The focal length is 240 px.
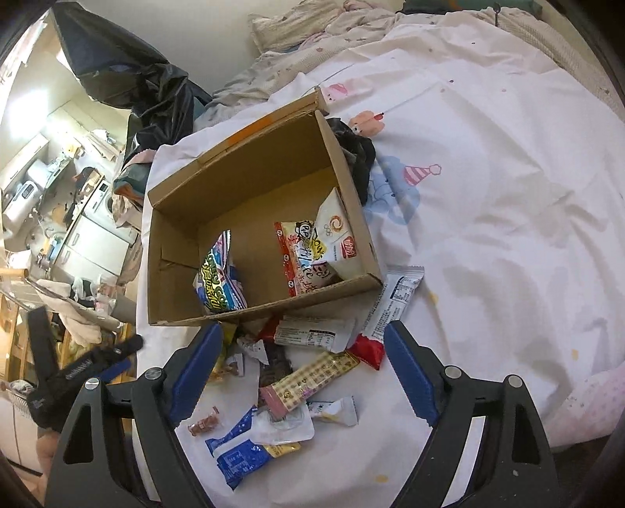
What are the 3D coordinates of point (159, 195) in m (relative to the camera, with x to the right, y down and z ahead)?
(-0.237, -0.106, 0.337)

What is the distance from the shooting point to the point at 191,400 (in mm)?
73

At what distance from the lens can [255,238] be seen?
338 mm

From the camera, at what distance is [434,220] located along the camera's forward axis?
232mm

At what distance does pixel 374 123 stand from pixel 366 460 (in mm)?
466

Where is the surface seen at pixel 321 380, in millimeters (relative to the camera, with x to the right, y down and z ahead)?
(18, 113, 207)

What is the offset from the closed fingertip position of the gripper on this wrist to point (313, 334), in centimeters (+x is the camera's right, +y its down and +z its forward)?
(0.9, 3.8, 10.7)

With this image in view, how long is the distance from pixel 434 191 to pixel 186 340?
16.16 inches

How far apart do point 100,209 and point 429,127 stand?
3.111 metres

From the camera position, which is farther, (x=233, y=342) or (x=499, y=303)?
(x=233, y=342)

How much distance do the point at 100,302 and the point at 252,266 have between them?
7.338 ft

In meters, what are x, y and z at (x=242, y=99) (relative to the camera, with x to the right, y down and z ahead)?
(-0.248, -0.659, 0.808)

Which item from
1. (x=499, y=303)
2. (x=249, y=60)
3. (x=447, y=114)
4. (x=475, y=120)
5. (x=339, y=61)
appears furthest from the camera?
(x=249, y=60)

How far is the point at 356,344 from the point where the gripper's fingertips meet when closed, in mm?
104

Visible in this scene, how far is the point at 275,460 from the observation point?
0.623ft

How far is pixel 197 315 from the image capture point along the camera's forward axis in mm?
345

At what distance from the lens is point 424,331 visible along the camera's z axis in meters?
0.191

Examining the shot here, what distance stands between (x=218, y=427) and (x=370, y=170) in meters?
0.409

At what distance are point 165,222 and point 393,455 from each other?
0.417 metres

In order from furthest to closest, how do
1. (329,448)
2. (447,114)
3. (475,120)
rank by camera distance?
(447,114) → (475,120) → (329,448)

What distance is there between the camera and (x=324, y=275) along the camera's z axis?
23.8 cm

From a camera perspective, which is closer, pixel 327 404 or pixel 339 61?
pixel 327 404

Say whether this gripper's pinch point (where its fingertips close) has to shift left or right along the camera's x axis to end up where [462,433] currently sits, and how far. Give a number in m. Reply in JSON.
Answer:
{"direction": "right", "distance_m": 0.043}

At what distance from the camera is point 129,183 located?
0.522 meters

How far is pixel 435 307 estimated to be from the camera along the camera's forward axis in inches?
7.56

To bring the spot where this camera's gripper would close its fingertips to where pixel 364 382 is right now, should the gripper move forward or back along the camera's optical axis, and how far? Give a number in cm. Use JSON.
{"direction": "forward", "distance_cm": 6.8}

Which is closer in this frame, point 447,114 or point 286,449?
point 286,449
